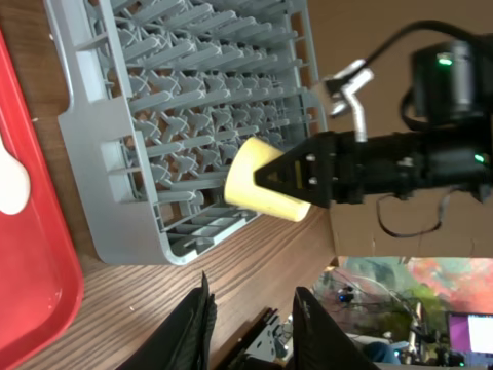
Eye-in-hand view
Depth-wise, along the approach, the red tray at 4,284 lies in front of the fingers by 14.4 centimetres.
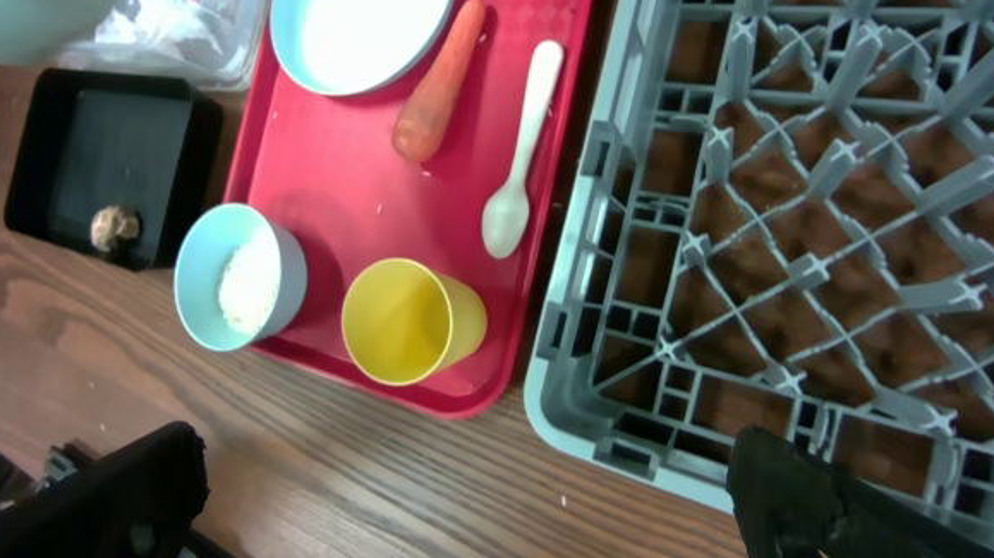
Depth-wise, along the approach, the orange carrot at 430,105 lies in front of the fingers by 33.8 centimetres.
